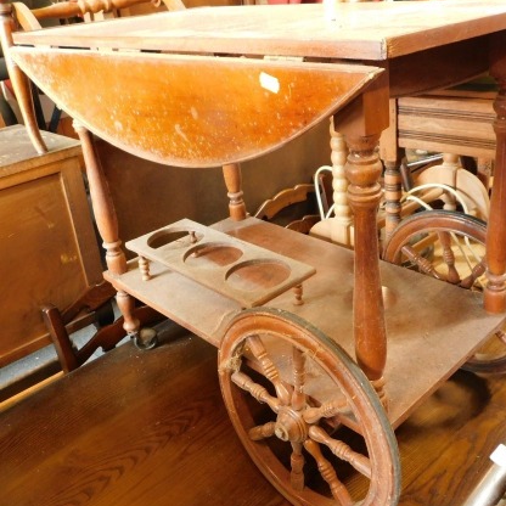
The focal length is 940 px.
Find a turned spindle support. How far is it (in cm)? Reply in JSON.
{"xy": [366, 225], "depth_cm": 118.6}
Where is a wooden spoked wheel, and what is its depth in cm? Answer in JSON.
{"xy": [309, 419], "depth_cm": 131.1}
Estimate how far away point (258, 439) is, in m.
1.434
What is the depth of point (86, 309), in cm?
191.8
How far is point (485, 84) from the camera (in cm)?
162.4
